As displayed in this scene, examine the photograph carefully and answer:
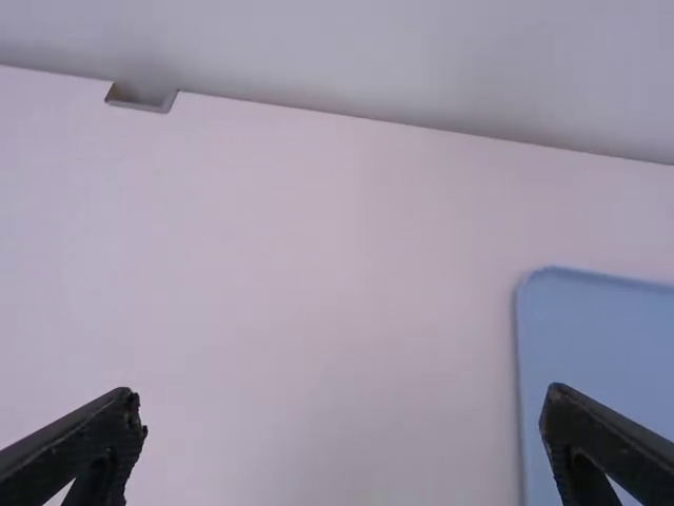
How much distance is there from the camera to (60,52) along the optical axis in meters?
0.413

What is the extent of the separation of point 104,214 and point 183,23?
0.608 feet

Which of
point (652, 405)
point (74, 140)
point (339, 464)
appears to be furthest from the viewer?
point (74, 140)

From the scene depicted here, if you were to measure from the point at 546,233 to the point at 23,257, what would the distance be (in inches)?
16.90

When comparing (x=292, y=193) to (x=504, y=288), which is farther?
(x=292, y=193)

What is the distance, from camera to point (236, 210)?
0.350 meters

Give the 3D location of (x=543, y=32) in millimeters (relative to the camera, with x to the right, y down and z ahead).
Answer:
(166, -183, 331)

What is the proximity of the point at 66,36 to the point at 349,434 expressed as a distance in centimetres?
44.6

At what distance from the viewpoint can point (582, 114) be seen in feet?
1.289

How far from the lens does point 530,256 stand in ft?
1.138

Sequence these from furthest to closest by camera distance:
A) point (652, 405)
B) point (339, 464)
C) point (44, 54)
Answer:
point (44, 54) → point (652, 405) → point (339, 464)

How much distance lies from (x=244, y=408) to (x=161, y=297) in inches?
4.14

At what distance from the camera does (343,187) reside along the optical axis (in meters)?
0.368

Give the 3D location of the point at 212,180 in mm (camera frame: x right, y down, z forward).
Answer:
(-111, -68, 362)

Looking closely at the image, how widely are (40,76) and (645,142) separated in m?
0.608

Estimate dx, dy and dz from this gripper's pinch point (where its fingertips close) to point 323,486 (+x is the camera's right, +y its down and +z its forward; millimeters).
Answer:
(-10, 111, 167)

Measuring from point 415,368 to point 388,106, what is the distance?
10.33 inches

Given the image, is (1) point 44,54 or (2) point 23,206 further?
(1) point 44,54

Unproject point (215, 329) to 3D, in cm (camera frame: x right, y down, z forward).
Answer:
(-9.0, 5.2, 30.3)

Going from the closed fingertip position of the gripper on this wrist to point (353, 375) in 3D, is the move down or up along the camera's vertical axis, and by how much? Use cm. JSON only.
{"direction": "down", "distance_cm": 4.9}

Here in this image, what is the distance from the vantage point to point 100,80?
41.0cm

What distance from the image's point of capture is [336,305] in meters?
0.317

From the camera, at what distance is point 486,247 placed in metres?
0.349

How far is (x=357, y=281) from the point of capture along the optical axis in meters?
0.327

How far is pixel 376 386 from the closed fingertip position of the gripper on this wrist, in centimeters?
20.6

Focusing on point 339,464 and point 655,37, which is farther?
point 655,37

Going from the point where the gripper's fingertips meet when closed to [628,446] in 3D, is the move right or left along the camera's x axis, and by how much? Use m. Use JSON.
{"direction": "right", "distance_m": 0.046}
